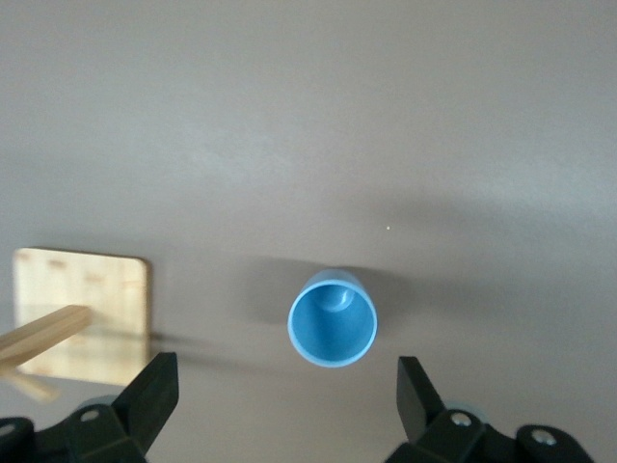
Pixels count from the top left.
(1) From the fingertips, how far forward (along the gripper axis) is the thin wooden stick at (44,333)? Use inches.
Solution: 7.9in forward.
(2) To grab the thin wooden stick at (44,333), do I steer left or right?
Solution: Confirmed: left.
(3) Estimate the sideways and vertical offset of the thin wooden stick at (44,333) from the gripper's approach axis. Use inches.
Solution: It's 10.1in left and 2.1in down.
